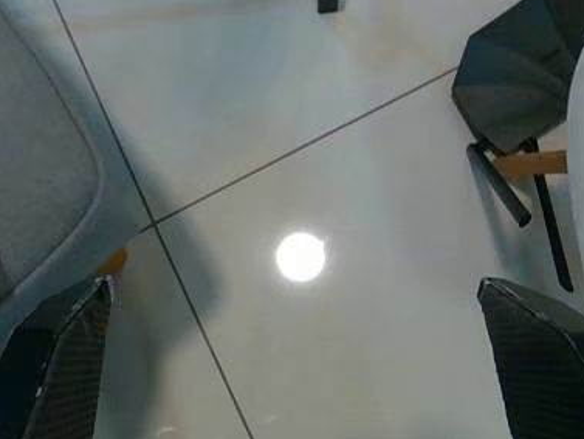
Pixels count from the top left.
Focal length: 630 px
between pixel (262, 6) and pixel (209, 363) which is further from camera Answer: It would be pixel (262, 6).
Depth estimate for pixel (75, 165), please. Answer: Somewhere near 401mm.
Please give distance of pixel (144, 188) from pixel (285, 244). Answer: Best guess: 190mm.
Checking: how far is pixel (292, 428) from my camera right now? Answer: It's 684mm away.
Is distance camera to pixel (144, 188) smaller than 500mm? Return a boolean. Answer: false
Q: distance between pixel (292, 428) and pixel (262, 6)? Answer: About 526mm.
